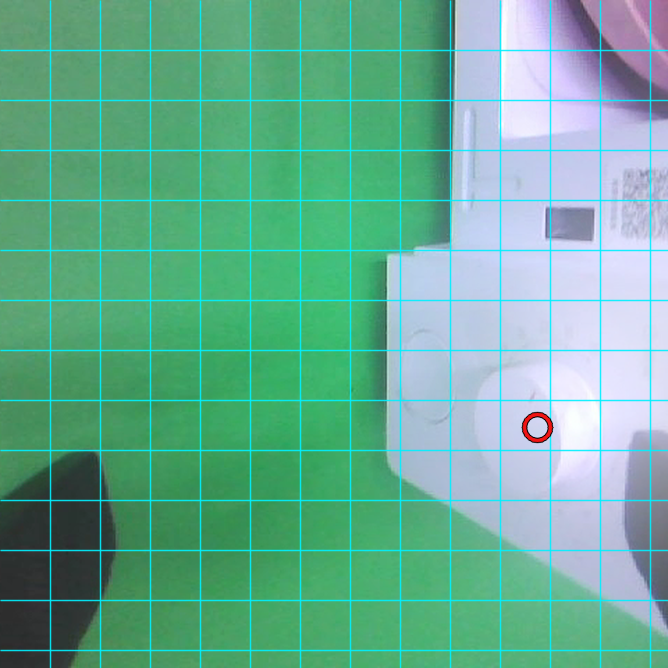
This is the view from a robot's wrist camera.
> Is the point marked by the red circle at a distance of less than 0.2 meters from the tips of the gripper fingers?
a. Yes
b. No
a. Yes
